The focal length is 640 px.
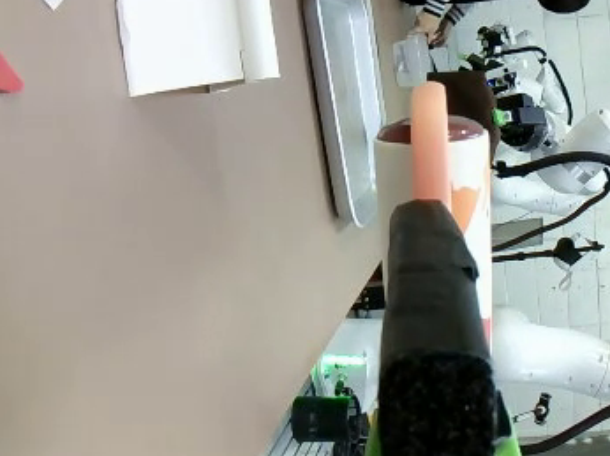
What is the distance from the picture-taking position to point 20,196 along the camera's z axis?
325 millimetres

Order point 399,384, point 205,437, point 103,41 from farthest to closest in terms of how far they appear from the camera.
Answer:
point 205,437
point 103,41
point 399,384

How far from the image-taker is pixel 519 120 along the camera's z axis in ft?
3.15

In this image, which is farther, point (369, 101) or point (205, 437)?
point (369, 101)

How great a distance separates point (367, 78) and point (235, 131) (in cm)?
55.2

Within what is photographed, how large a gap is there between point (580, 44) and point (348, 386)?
3167 mm

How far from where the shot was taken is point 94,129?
1.294 feet

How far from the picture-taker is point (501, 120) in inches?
37.81

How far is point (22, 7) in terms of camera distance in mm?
328

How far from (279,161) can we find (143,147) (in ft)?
0.89

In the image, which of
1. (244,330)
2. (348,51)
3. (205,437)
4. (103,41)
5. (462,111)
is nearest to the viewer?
(103,41)

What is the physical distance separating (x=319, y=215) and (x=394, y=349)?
717 millimetres

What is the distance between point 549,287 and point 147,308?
12.391ft

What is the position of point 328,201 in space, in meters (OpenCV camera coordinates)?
(0.031, -0.035, 0.857)

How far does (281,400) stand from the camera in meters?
0.64

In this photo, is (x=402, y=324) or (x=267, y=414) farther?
(x=267, y=414)

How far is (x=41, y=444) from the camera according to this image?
1.036ft

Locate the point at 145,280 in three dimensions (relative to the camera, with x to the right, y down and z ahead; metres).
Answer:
(-0.111, 0.036, 0.435)

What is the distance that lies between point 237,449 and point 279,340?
14.5cm

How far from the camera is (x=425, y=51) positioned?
262.9cm

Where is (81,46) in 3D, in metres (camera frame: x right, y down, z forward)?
(-0.145, -0.115, 0.383)

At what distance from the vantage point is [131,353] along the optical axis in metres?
0.41
